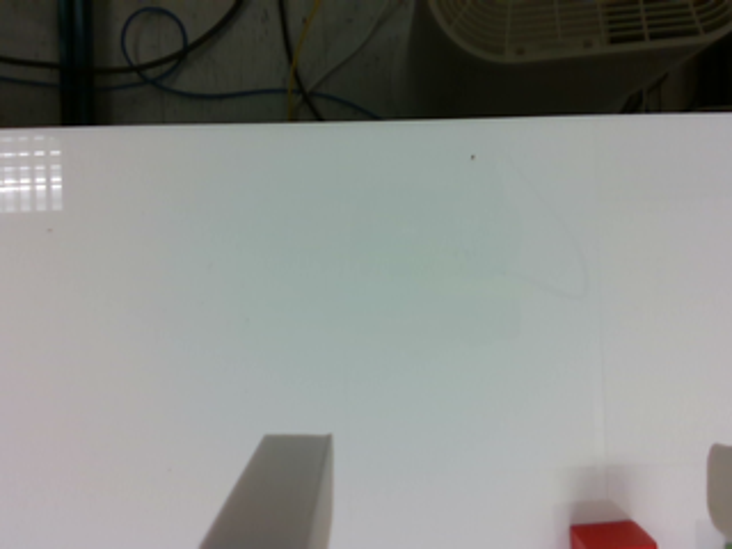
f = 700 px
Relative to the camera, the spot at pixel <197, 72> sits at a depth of 1227 mm.
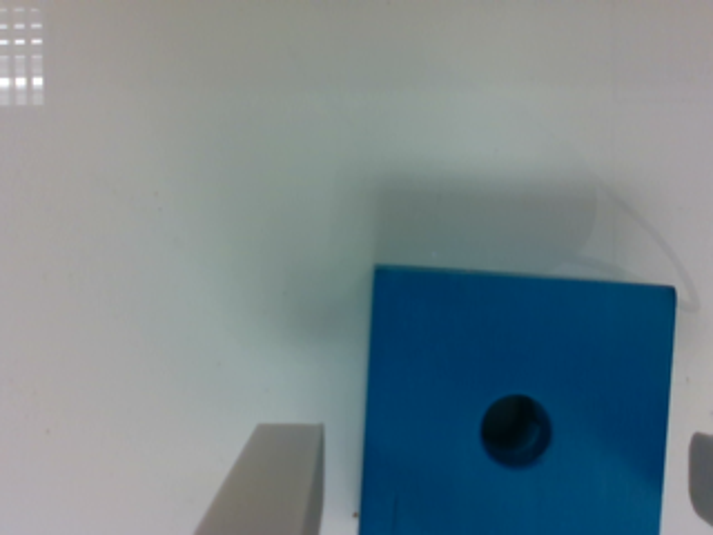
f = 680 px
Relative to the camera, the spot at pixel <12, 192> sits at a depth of 214 mm.
